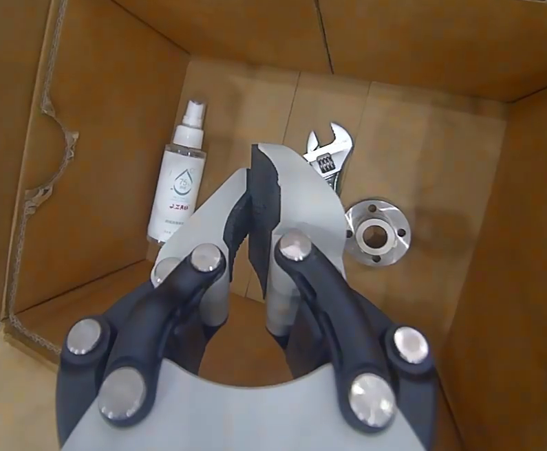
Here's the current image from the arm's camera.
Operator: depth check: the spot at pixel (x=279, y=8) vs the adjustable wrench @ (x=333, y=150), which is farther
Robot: adjustable wrench @ (x=333, y=150)
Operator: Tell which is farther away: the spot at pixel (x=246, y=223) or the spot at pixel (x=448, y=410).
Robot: spot at pixel (x=448, y=410)
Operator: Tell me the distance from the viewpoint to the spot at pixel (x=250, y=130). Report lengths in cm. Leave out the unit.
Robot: 30.9
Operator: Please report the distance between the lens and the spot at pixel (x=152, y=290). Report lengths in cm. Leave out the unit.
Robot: 8.2
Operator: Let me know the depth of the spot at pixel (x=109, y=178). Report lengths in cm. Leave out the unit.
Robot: 25.7
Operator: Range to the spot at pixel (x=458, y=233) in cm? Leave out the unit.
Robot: 28.0
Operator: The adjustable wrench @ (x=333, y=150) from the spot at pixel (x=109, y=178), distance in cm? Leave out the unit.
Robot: 18.7
